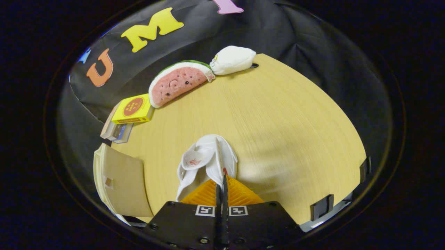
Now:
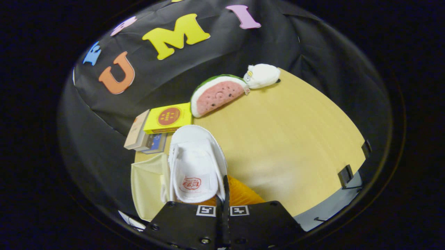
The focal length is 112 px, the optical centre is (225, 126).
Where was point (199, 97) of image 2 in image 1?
[153, 86]
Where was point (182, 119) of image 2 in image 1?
[141, 110]
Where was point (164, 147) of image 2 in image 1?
[129, 137]
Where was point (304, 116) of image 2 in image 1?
[276, 111]
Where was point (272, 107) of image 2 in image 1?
[233, 97]
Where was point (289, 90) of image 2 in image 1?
[268, 77]
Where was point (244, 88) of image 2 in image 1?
[206, 74]
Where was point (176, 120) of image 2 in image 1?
[137, 110]
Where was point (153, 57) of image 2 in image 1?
[129, 50]
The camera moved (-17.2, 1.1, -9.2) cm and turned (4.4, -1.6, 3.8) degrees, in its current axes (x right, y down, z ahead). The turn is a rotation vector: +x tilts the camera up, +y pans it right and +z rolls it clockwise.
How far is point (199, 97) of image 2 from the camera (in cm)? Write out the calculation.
Match in image 1: (153, 86)
Lens distortion: too large to triangulate
Depth ≈ 46.7 cm
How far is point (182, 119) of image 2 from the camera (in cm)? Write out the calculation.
Match in image 1: (141, 110)
Lens distortion: too large to triangulate
Depth ≈ 50.1 cm
